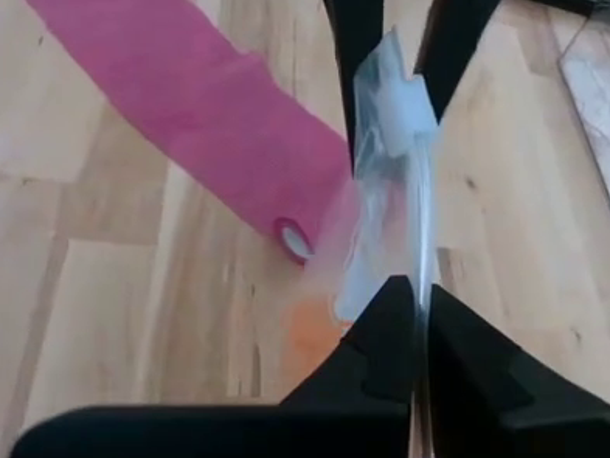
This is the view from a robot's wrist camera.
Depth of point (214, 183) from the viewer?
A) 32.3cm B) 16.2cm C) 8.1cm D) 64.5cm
A
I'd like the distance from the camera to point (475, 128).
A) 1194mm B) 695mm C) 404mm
C
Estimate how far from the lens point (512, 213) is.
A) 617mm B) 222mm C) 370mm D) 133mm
C
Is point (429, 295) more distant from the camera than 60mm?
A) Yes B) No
A
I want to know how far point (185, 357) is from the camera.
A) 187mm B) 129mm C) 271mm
C
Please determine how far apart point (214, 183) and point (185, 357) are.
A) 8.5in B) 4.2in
B
